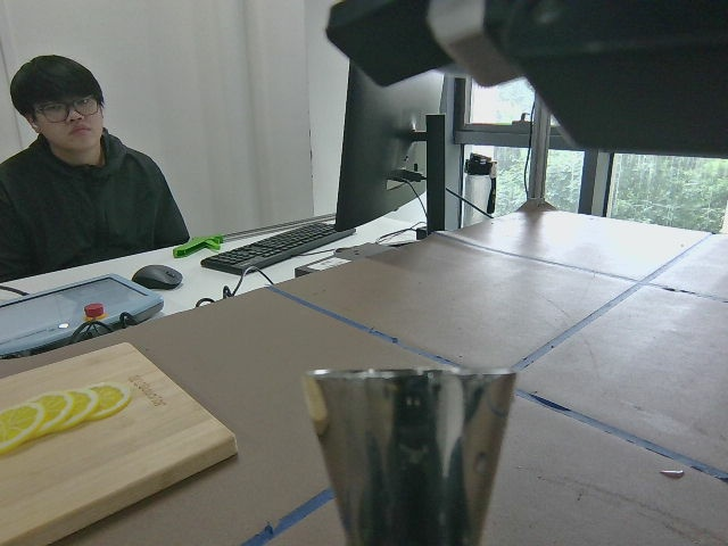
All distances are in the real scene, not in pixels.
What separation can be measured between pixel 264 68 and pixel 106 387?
2.229m

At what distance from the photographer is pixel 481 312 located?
0.697 metres

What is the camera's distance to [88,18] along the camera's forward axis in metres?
2.246

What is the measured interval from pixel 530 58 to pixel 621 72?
14 millimetres

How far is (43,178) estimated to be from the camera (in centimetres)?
140.2

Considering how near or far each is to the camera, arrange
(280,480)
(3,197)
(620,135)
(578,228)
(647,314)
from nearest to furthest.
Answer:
1. (620,135)
2. (280,480)
3. (647,314)
4. (578,228)
5. (3,197)

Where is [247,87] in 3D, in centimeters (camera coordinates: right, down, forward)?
(-56.1, -90.6, 253.4)

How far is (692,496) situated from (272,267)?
98.4 centimetres

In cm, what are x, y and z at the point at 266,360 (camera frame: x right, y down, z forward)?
(-10.7, 9.2, 57.7)

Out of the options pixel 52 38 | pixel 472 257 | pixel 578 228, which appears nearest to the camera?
pixel 472 257

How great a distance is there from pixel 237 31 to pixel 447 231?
1.891m

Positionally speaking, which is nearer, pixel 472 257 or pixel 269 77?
pixel 472 257

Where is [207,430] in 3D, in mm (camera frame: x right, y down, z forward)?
(-127, 125, 427)

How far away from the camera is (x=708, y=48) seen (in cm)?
6.5

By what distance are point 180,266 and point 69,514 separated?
947 millimetres

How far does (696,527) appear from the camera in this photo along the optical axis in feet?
1.130

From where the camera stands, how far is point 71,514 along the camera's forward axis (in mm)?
344

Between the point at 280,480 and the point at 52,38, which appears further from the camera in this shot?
the point at 52,38

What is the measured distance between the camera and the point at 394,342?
0.613 m

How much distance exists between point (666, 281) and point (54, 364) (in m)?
0.816

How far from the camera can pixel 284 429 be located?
0.456 meters

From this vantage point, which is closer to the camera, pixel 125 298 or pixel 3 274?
pixel 125 298

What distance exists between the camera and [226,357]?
58.4 cm
